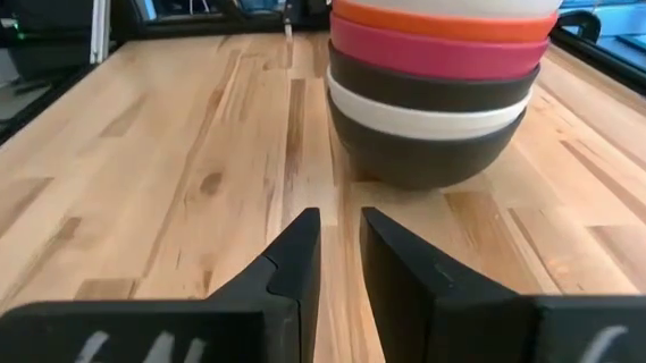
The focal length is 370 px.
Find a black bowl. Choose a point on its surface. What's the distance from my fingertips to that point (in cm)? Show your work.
Where the fingertips would meet: at (344, 223), depth ~ 10.9 cm
Black bowl: at (396, 89), depth ~ 22.3 cm
Ahead = object depth - fingertip depth = 22.3 - 10.9 = 11.4 cm
Right of the fingertips ~ 4.3 cm
Down from the fingertips ~ -6.2 cm
Total distance = sqrt(ahead**2 + right**2 + down**2) = sqrt(11.4**2 + 4.3**2 + (-6.2)**2) = 13.7 cm
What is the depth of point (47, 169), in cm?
35.9
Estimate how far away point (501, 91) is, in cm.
21.5
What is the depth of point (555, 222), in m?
0.270
